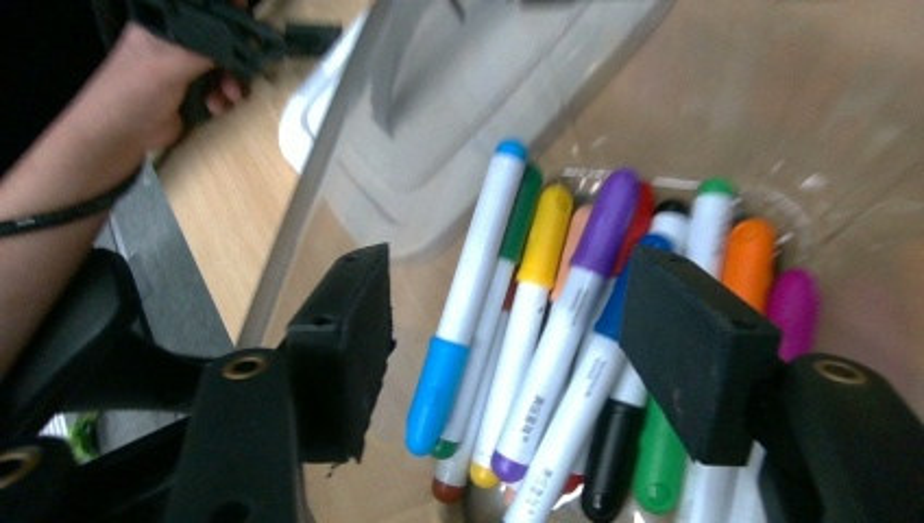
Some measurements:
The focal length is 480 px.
the blue marker at 447,354 camera distance = 19.3 cm
the purple-capped marker at 613,208 real width = 1.6 cm
the purple-capped marker at 613,208 distance from lens = 19.5 cm
